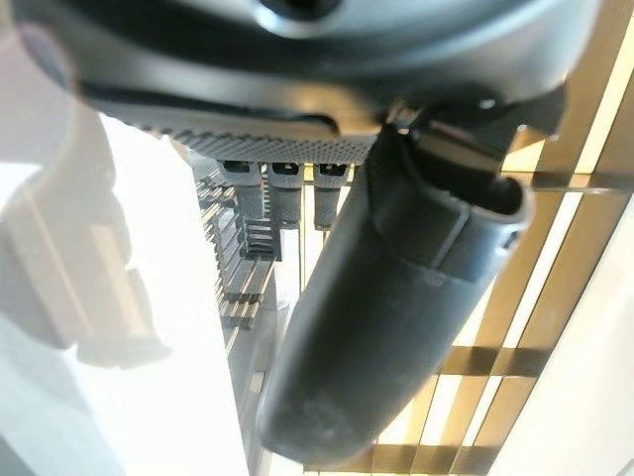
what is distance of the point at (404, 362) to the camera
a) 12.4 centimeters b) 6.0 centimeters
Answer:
b)
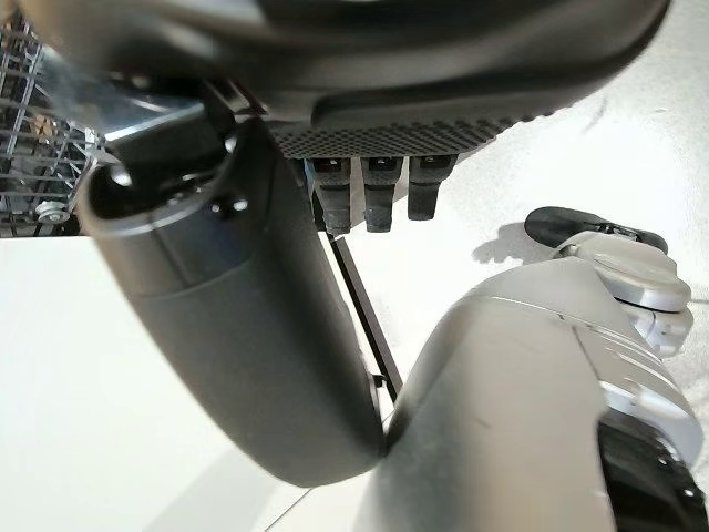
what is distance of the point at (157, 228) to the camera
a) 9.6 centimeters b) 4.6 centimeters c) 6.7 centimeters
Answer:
b)
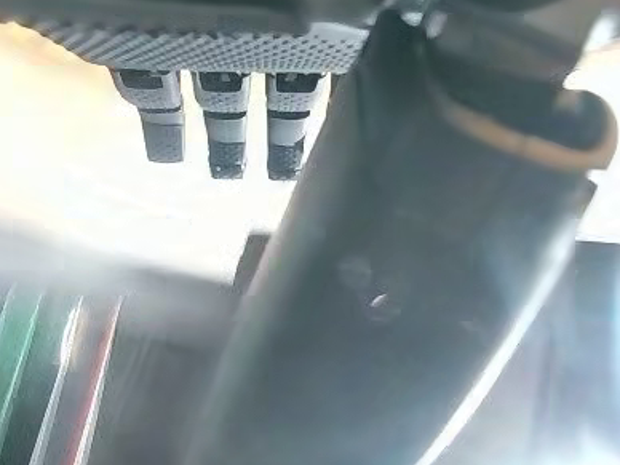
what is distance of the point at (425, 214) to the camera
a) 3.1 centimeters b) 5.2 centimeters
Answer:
b)
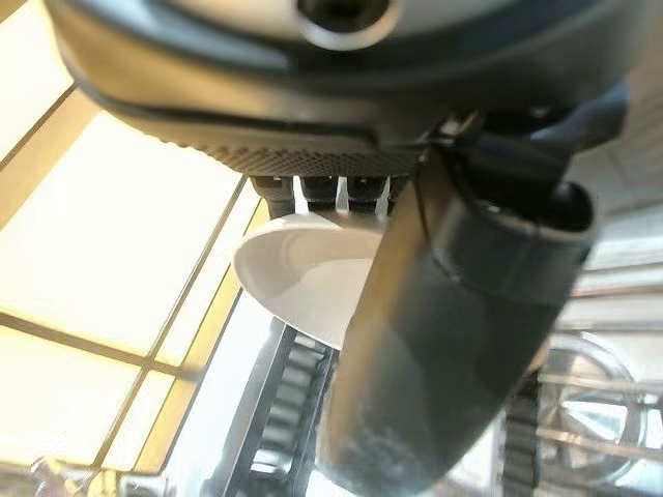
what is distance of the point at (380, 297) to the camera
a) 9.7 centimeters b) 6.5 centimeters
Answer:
b)
